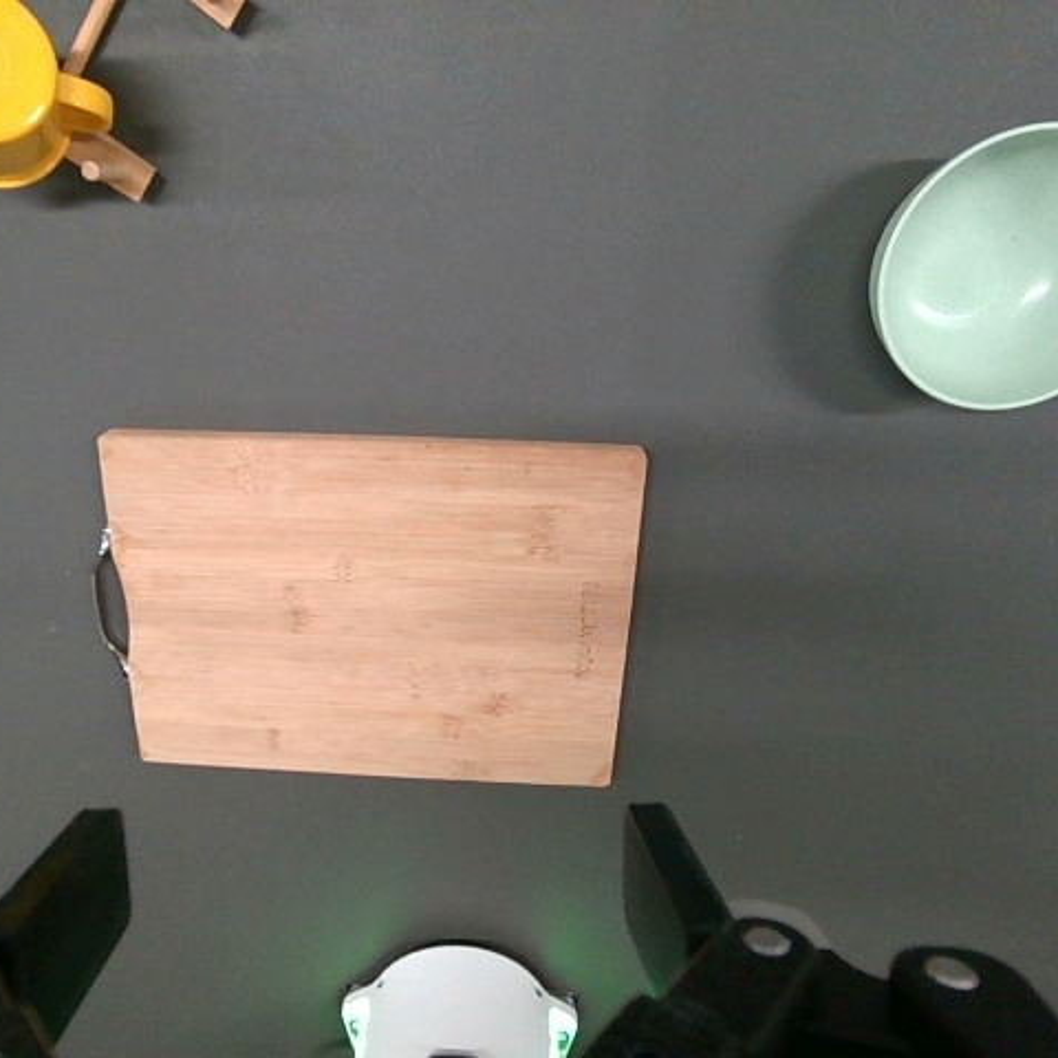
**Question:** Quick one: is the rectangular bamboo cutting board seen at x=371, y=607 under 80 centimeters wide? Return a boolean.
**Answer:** True

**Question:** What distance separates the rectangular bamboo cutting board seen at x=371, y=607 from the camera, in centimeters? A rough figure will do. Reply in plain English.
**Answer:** The rectangular bamboo cutting board seen at x=371, y=607 sits 55 centimeters from the camera.

